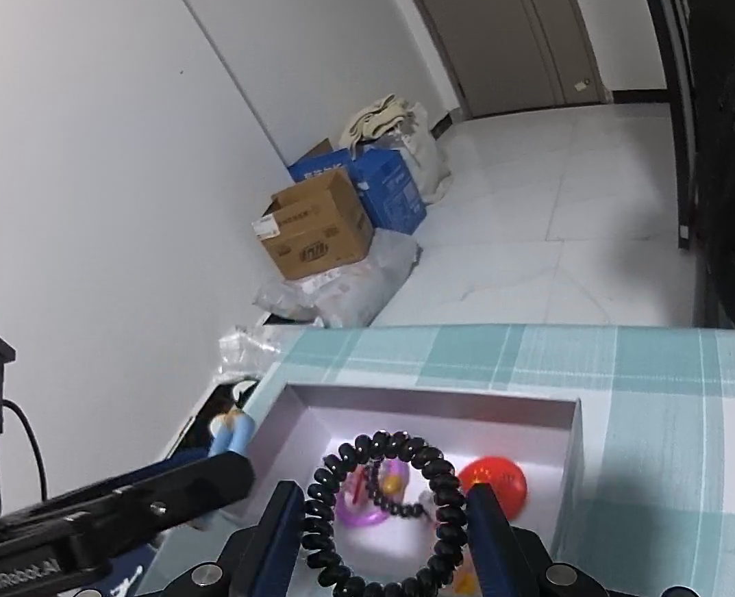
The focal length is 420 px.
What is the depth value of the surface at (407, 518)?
Around 21.3 cm.
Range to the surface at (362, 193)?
Around 124.9 cm.
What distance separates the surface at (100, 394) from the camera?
Around 84.0 cm.
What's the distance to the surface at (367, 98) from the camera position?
Around 172.3 cm.
